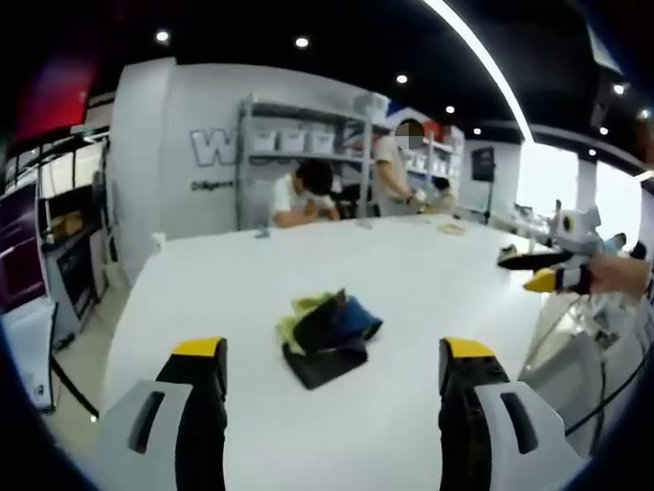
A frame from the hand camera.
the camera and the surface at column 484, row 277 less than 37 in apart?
yes
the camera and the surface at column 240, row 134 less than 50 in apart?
no
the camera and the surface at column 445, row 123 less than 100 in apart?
no
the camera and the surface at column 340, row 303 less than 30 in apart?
yes
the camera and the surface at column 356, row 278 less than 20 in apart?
no
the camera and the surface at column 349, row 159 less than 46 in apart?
no
